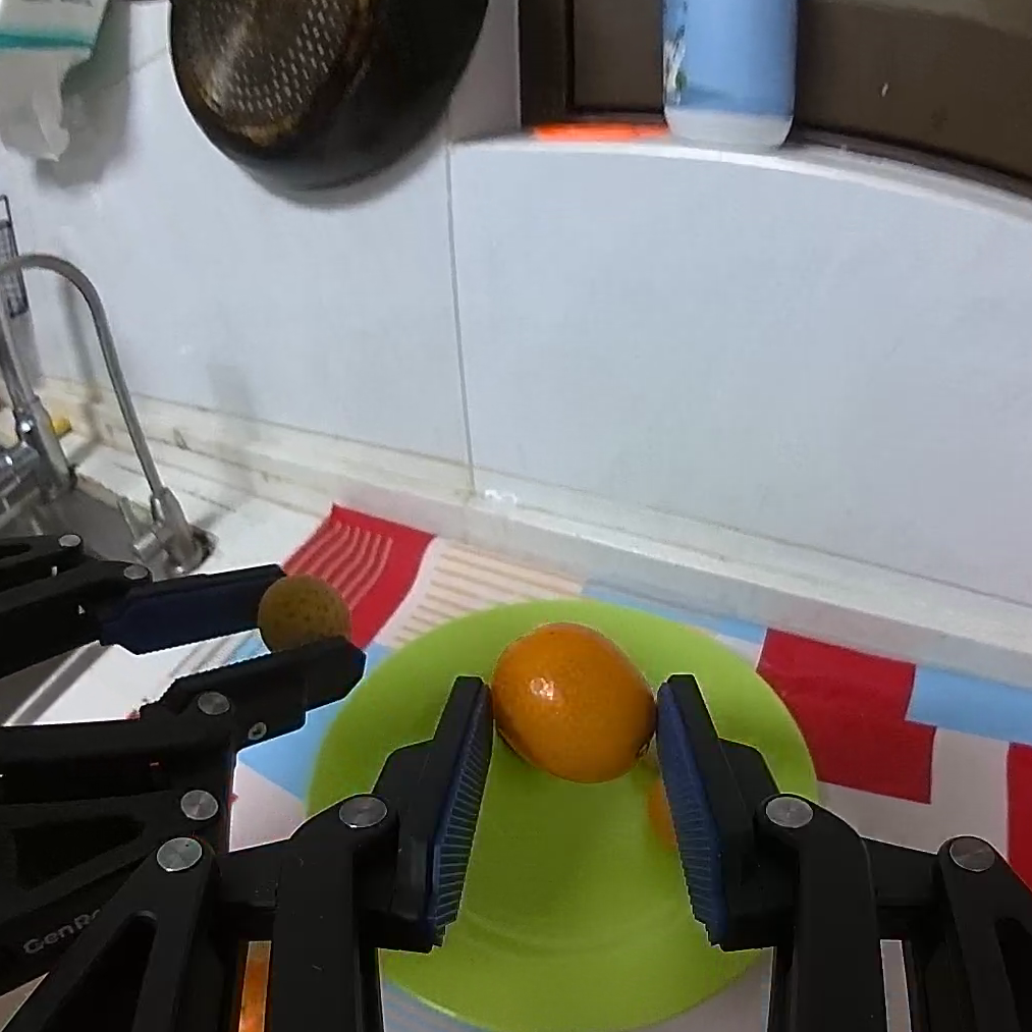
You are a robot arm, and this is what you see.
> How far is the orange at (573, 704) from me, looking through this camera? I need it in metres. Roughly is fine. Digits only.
0.11
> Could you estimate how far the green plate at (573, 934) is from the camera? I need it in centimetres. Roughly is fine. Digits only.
21
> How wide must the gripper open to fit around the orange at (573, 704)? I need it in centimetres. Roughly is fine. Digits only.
3
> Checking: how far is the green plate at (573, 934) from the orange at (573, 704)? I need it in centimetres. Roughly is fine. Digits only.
15
